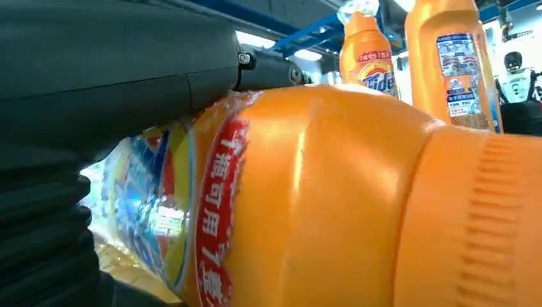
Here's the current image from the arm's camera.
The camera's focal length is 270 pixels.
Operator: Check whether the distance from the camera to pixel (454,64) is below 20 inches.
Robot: yes
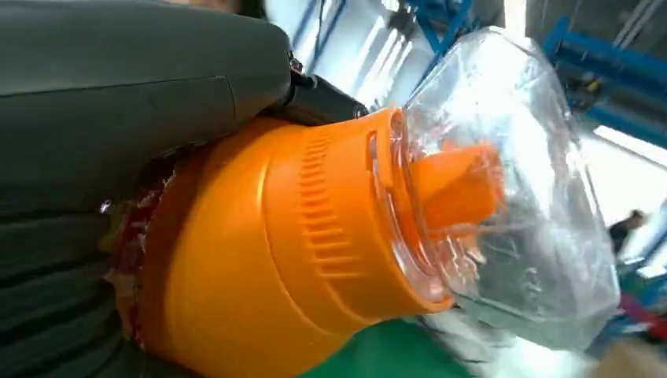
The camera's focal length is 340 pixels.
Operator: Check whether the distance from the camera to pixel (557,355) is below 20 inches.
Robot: no
